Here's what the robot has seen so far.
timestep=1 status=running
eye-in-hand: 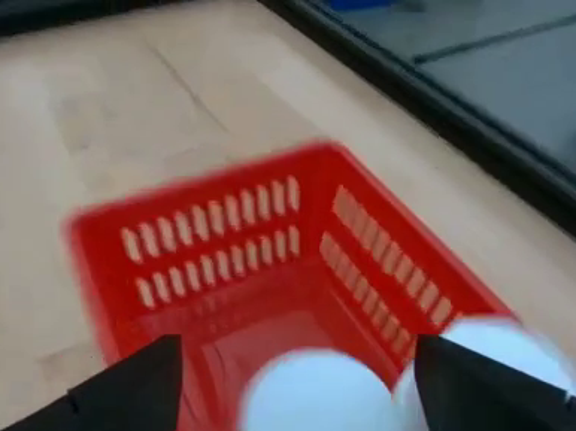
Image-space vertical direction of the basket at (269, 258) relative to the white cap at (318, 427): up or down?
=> up
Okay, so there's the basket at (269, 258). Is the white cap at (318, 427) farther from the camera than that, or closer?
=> closer
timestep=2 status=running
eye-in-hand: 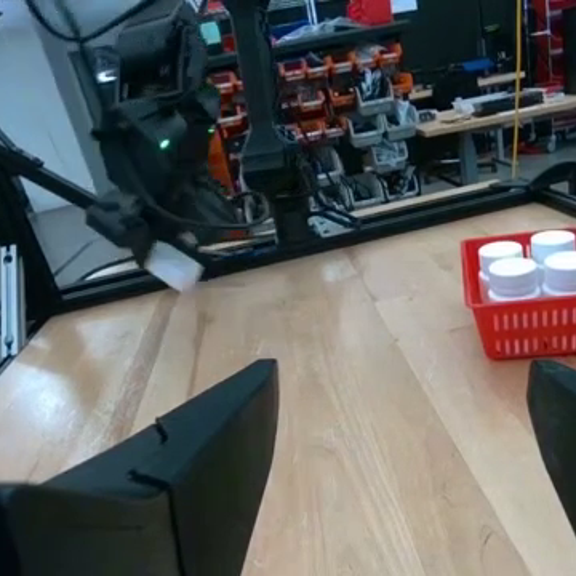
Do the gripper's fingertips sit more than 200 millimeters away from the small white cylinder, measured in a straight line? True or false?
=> true
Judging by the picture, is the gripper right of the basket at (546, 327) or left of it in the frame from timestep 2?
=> left
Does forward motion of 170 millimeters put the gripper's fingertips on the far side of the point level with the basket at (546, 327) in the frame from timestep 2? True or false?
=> false
